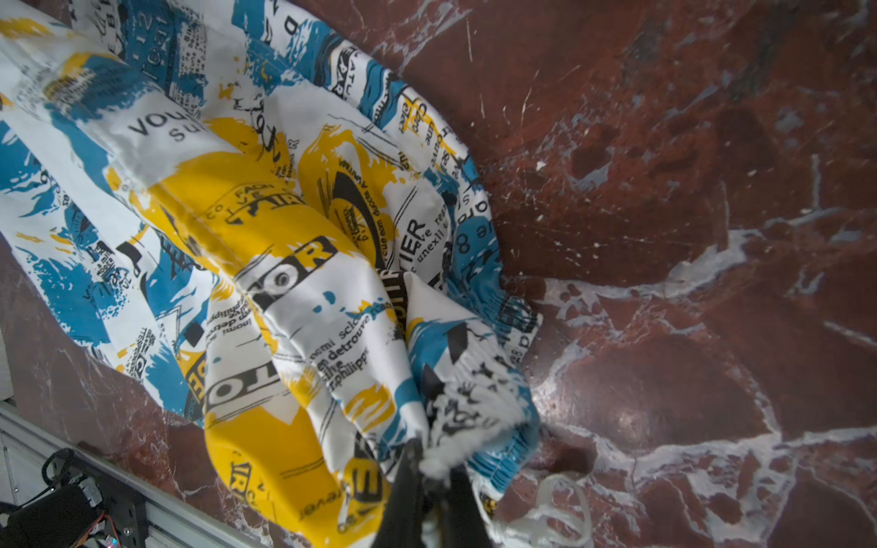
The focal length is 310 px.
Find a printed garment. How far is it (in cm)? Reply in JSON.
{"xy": [229, 206], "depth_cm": 11.3}
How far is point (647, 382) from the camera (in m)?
0.152
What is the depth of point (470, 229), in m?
0.156
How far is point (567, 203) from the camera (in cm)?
15.6
